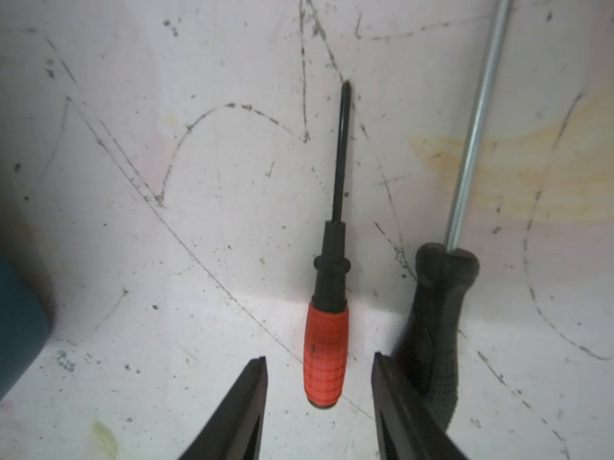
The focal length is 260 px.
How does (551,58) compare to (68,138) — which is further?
(68,138)

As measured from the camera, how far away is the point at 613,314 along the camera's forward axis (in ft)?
0.331

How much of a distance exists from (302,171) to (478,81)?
0.071 metres

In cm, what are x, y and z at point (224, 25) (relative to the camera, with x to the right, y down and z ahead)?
(-3.1, -7.3, 9.8)

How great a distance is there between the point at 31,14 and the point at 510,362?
0.805ft

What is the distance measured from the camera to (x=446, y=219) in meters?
0.102

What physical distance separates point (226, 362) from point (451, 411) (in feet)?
0.341

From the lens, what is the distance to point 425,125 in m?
0.095

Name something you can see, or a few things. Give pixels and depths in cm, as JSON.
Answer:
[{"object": "black-handled screwdriver", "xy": [436, 319], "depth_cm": 9.3}, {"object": "red-handled screwdriver", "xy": [327, 349], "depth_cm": 10.4}, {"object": "mat", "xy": [152, 319], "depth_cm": 13.6}]

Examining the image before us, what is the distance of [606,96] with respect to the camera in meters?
0.084

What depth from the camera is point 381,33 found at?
0.090 metres

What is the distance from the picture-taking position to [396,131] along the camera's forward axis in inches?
3.83

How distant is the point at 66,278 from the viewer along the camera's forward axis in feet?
0.452

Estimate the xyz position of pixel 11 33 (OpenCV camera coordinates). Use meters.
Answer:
(-0.123, -0.077, 0.111)

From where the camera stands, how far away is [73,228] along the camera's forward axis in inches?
5.11

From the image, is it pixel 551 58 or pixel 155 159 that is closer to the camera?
pixel 551 58

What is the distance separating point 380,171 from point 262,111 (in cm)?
5.2
